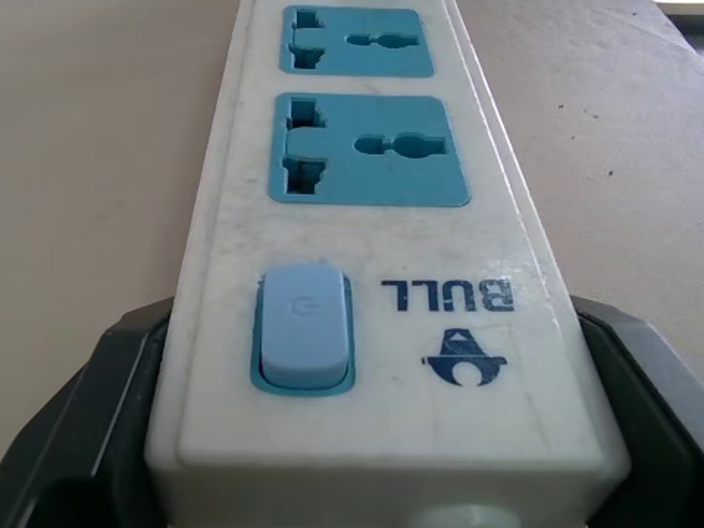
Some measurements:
| width of the pale blue switch | 11mm |
